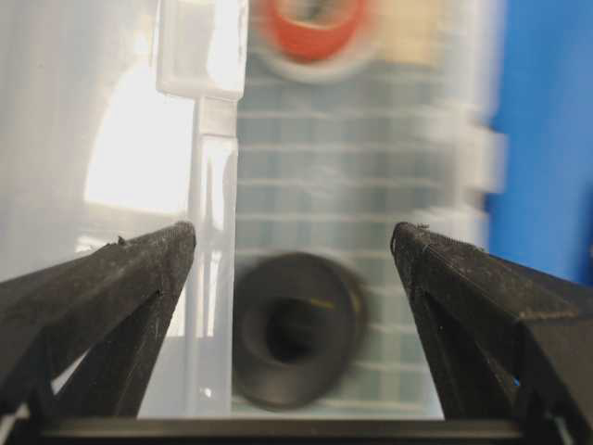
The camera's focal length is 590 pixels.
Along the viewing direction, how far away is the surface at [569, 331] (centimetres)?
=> 9.0
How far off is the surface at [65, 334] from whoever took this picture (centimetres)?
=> 9.6
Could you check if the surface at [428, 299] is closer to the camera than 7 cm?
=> no
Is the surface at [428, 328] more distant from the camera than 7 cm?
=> yes
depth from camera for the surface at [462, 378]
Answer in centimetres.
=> 12.7
